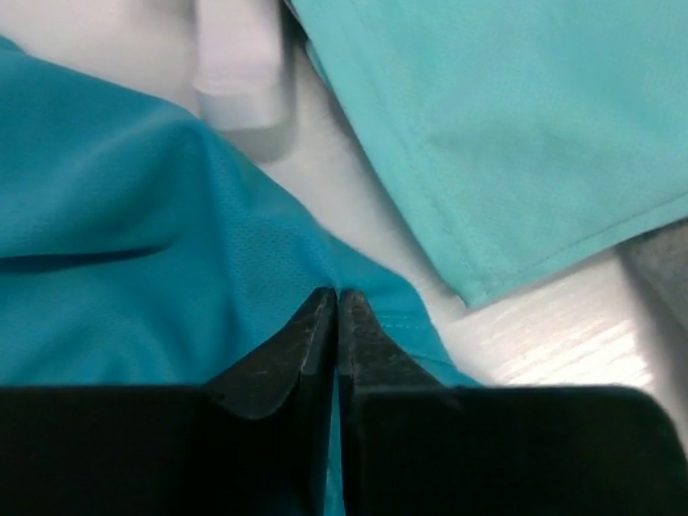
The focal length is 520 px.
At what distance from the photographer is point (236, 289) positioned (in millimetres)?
166

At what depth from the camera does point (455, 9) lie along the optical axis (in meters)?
0.156

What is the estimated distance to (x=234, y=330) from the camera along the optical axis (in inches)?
6.83

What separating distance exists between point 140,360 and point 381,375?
0.113m

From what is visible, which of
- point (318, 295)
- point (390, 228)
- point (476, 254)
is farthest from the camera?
point (390, 228)

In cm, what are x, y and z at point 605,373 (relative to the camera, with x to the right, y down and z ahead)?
(9.3, 4.1, 18.1)

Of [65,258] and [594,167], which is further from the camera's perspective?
[65,258]

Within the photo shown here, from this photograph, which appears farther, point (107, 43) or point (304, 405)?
point (107, 43)

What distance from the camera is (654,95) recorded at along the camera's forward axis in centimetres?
15.1

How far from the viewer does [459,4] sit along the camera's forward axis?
0.511 feet

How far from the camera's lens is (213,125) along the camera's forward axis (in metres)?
0.172

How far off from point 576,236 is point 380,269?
0.204 ft

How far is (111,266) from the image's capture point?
0.581 ft

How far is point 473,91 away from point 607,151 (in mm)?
44

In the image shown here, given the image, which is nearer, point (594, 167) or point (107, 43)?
point (594, 167)

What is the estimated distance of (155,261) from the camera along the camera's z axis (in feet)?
0.581

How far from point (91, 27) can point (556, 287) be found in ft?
0.654

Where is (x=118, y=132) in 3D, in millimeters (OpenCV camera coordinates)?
(-72, -40, 166)

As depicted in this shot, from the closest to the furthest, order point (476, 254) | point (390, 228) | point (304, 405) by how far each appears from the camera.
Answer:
point (304, 405), point (476, 254), point (390, 228)

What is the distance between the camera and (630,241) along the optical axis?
17.3 centimetres

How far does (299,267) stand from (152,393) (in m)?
0.127

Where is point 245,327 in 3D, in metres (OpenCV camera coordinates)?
(-0.032, 0.022, 0.169)
